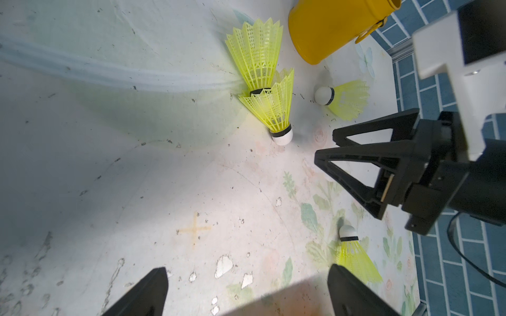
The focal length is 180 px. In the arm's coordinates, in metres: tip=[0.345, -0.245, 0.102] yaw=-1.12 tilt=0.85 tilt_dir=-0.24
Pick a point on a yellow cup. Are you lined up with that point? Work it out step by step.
Yellow cup: pixel (329, 30)
Spot straight below the gripper: (192, 238)
Error right in the picture ≈ 0.162 m
Error up in the picture ≈ 0.252 m
Picture right, in the arm's axes = (cos(yaw), sin(yaw)) = (cos(-1.12), sin(-1.12)) = (0.436, -0.900)
Picture up, in the arm's axes = (-sin(yaw), cos(yaw)) = (0.900, 0.436)
Move = error right * picture right + error up * picture up = 0.162 * (0.436, -0.900) + 0.252 * (0.900, 0.436) = (0.297, -0.036) m
New position = tip + move = (0.345, -0.245) + (0.297, -0.036) = (0.642, -0.281) m
Length of the move = sqrt(0.297^2 + (-0.036)^2) = 0.299 m
Lined up (within 0.02 m)? 0.299 >= 0.02, so no
